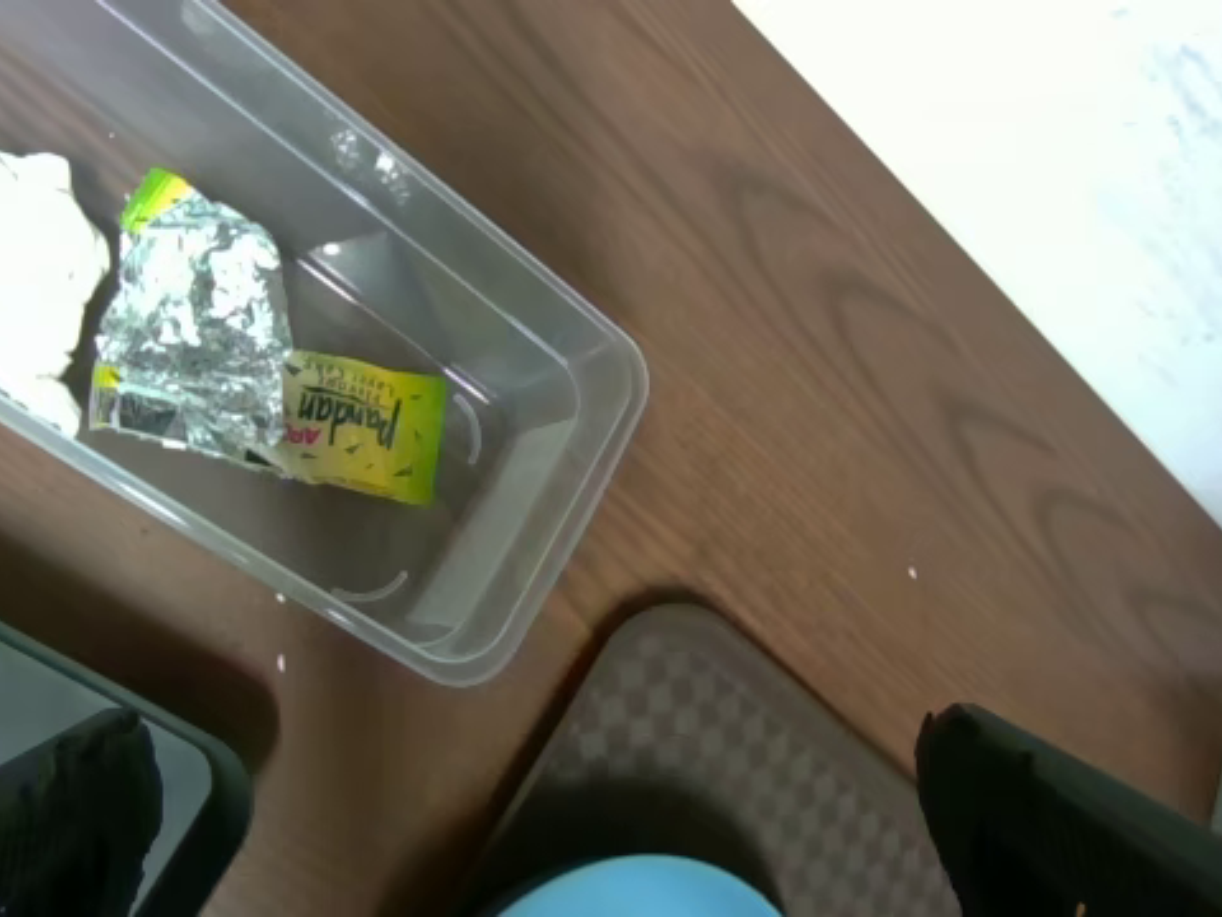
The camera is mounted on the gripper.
Edge to edge, the silver wrapper spans 6cm.
The camera is separated from the silver wrapper by 30cm.
